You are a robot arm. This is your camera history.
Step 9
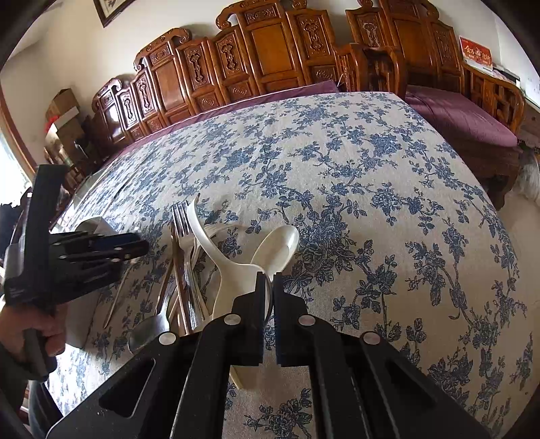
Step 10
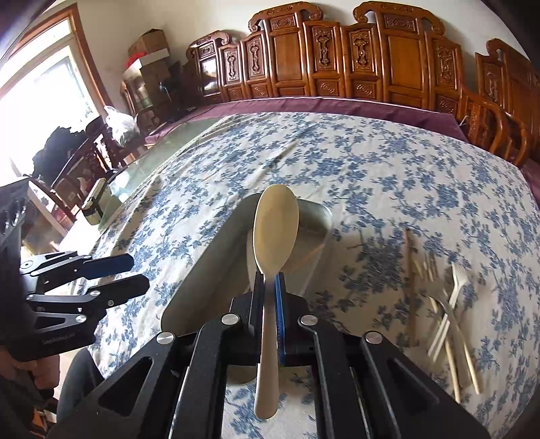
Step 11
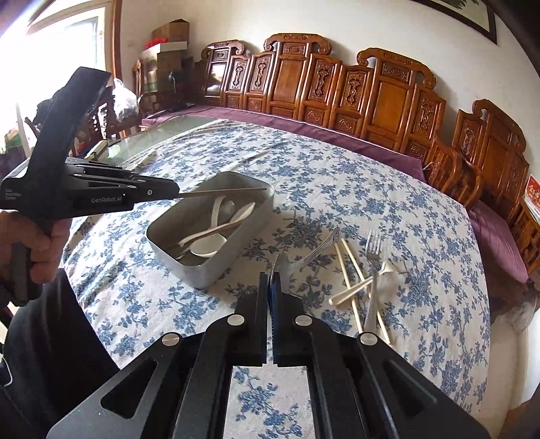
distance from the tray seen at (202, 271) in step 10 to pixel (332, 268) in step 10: 6.0 inches.
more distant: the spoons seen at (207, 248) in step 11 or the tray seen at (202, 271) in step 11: The spoons.
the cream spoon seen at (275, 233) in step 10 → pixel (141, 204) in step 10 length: 16.7 inches.
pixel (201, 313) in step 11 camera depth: 9.6 inches.
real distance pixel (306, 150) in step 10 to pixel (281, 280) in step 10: 14.6 inches.
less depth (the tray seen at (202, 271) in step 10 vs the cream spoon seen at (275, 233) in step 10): The cream spoon.
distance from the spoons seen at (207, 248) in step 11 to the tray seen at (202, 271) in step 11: 2.1 inches.
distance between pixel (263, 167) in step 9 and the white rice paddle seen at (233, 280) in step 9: 7.0 inches.
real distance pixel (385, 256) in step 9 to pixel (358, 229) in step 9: 1.5 inches.
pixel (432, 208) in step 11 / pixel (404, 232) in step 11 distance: 7.7 inches.
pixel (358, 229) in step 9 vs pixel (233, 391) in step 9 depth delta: 2.5 inches.
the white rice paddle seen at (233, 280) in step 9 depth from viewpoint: 6.4 inches.
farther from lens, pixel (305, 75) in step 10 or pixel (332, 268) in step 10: Pixel (305, 75) in step 10.
